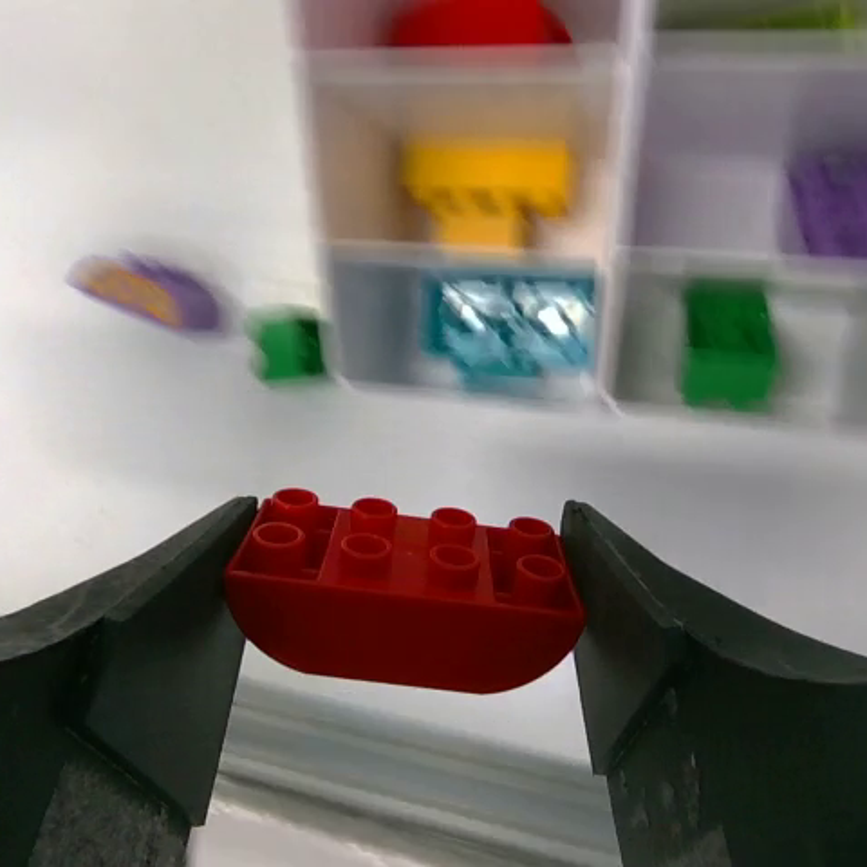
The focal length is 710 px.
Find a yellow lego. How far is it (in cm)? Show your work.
Location: (479, 185)
Opposite edges: (410, 192), (570, 196)
Size in pixels = √((570 - 410)² + (196 - 192)²) = 160 px
Real size ≈ 6.3 cm
Distance from the camera = focal length · real size / size in pixels = 710 · 6.3 / 160 = 28.0 cm
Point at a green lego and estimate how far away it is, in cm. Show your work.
Location: (732, 344)
Opposite edges: (686, 343), (775, 346)
Size in pixels = √((775 - 686)² + (346 - 343)²) = 89 px
Real size ≈ 3.1 cm
Distance from the camera = focal length · real size / size in pixels = 710 · 3.1 / 89 = 24.7 cm
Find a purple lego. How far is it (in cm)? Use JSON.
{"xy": [848, 221], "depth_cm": 23.6}
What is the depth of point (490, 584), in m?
0.12
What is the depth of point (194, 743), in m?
0.11
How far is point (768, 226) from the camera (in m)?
0.28
